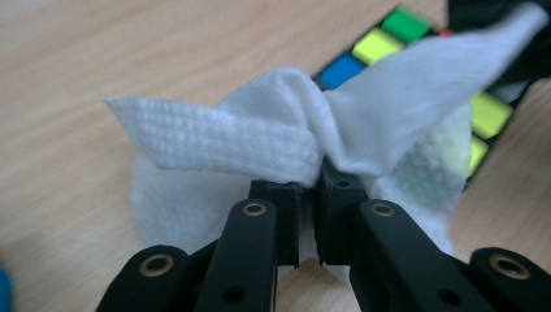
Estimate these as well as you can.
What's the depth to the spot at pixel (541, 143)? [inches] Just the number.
6.0
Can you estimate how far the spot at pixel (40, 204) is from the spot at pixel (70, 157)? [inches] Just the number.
0.9
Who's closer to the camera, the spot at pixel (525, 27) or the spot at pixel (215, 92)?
spot at pixel (525, 27)
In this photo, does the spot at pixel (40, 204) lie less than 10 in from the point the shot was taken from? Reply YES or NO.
YES
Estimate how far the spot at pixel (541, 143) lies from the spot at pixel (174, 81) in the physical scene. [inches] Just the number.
8.0
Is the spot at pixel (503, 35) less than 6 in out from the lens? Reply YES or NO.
YES
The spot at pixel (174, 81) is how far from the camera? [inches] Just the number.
6.3
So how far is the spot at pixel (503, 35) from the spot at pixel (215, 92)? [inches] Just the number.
5.0
